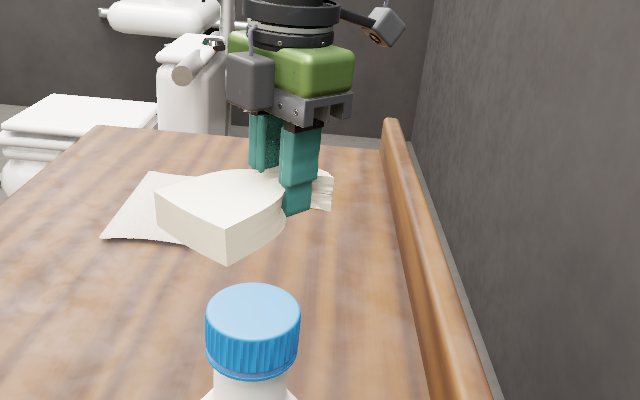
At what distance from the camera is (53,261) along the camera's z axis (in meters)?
0.666

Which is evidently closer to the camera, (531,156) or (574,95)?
(574,95)

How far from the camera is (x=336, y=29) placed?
328.3 centimetres

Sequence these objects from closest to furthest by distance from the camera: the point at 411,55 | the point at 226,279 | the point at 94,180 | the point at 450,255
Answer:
the point at 226,279 < the point at 94,180 < the point at 450,255 < the point at 411,55

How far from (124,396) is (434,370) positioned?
27.9cm

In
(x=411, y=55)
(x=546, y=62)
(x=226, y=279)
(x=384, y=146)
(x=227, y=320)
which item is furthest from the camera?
(x=411, y=55)

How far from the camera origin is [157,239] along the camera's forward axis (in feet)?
2.362

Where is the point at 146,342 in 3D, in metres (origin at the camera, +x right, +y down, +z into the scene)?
(-0.172, 0.142, 0.555)

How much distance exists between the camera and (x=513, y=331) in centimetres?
159.5

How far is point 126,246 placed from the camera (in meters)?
0.710

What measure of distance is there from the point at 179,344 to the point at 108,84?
324.1 cm

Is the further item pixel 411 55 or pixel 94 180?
pixel 411 55

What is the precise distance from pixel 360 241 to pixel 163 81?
992 millimetres

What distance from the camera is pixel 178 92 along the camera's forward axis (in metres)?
1.557

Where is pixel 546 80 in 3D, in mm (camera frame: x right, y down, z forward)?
(616, -325, 1520)

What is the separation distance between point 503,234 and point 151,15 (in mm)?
1771

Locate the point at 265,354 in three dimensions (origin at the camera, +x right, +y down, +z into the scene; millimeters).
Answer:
(-18, 52, 189)

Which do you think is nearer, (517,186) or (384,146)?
(384,146)

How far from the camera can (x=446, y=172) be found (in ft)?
8.381

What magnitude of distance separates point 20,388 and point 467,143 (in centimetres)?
199.4

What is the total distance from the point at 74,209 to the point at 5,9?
3.118 meters

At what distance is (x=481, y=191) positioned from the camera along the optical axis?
2008 mm

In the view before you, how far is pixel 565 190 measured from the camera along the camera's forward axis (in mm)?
1348
